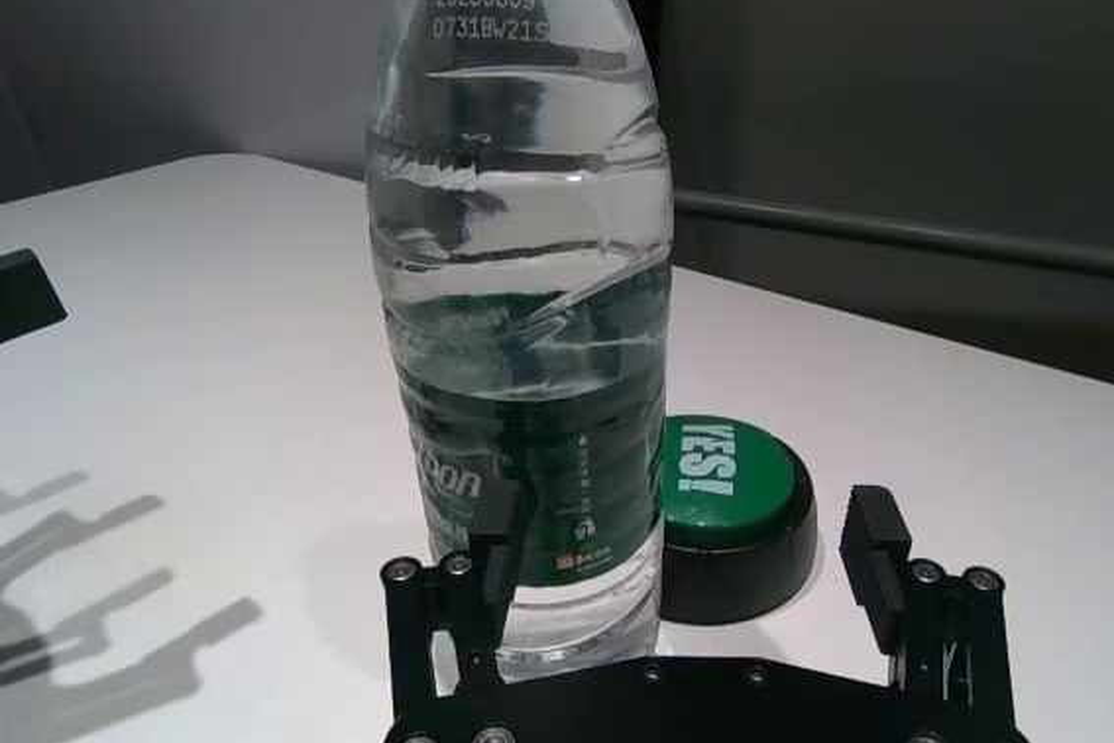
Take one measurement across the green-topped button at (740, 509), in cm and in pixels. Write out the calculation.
Real size ≈ 6.8 cm
Opposite edges: (740, 421), (740, 622)
Size in the image = 622 - 421 = 201 px
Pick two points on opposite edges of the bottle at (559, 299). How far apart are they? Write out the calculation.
Real size ≈ 5.5 cm
Opposite edges: (382, 308), (668, 295)
Size in the image = √((668 - 382)² + (308 - 295)²) = 286 px
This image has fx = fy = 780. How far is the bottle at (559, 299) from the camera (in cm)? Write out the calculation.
Distance = focal length · real size / size in the image = 780 · 5.5 / 286 = 15.0 cm
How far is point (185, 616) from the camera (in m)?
0.244
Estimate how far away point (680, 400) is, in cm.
36.5
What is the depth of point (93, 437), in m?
0.322
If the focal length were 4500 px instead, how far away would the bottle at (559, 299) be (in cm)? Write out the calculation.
Distance = focal length · real size / size in the image = 4500 · 5.5 / 286 = 86.5 cm
